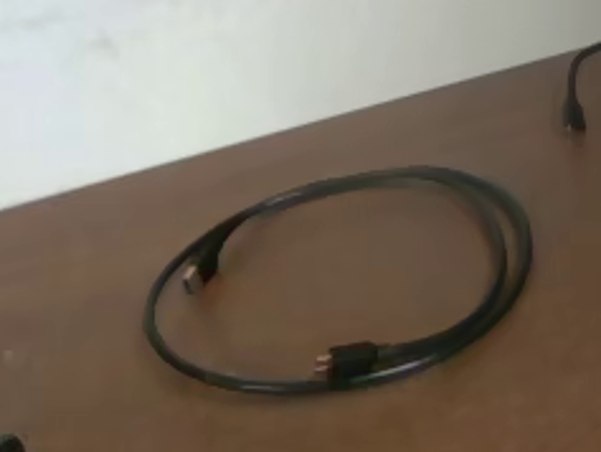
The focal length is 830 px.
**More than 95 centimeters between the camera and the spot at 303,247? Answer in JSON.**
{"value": false}

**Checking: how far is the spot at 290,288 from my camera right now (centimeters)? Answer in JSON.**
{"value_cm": 45.4}

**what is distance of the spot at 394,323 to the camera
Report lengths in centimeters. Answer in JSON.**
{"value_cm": 40.1}

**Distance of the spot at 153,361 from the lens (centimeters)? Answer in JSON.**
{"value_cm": 43.4}

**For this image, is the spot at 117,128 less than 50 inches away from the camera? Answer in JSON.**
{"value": true}

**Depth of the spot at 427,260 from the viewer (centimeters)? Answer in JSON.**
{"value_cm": 43.6}

